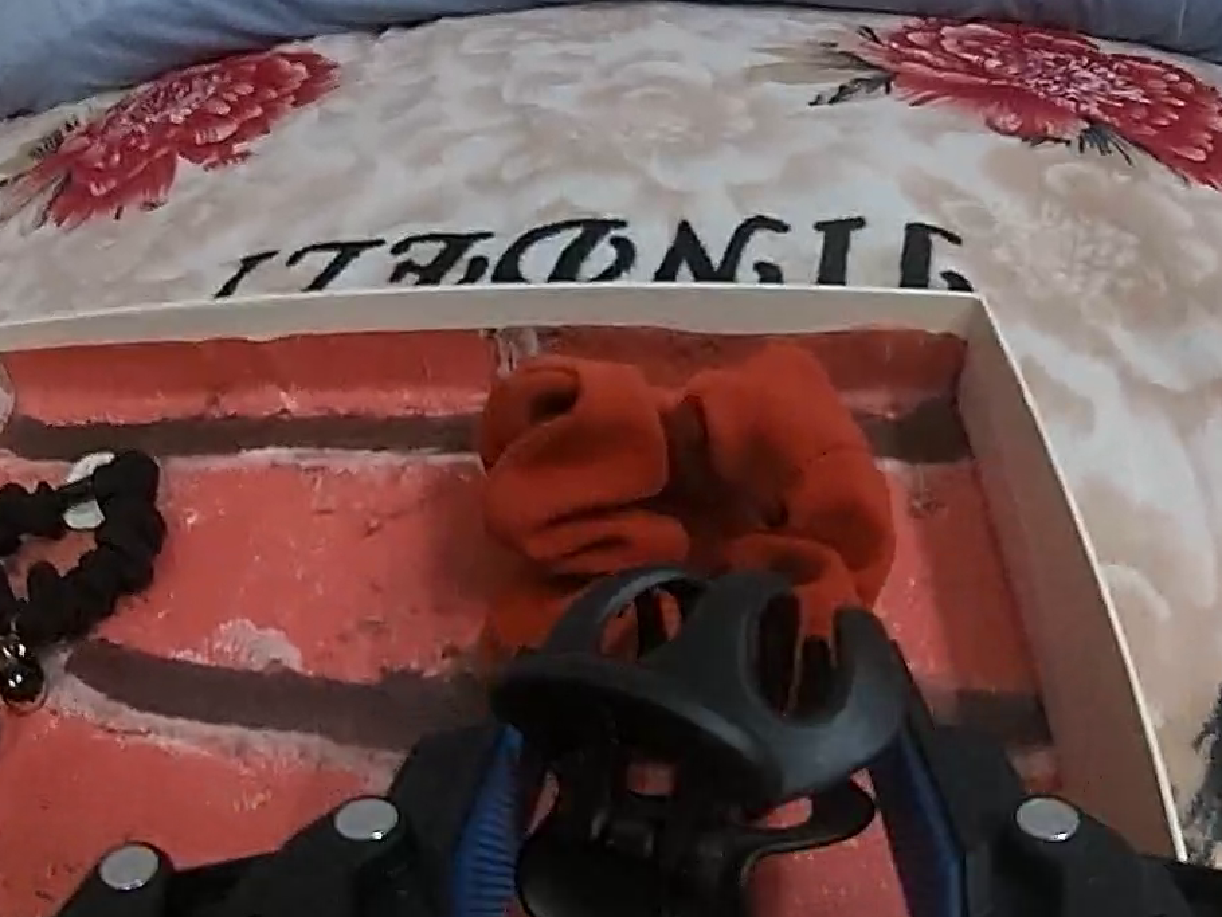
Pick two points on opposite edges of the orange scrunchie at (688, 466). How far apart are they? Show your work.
Physical span ~ 7.5 cm
Opposite edges: (482, 503), (884, 477)
Apparent span = sqrt((884 - 482)**2 + (503 - 477)**2) = 403 px
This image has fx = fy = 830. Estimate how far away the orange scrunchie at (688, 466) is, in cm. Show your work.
Depth = focal length * physical span / apparent span = 830 * 7.5 / 403 = 15.4 cm
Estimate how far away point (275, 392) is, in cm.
21.7
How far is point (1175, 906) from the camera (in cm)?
6.3
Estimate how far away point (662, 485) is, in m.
0.15
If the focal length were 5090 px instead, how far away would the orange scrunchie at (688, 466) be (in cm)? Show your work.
Depth = focal length * physical span / apparent span = 5090 * 7.5 / 403 = 94.7 cm
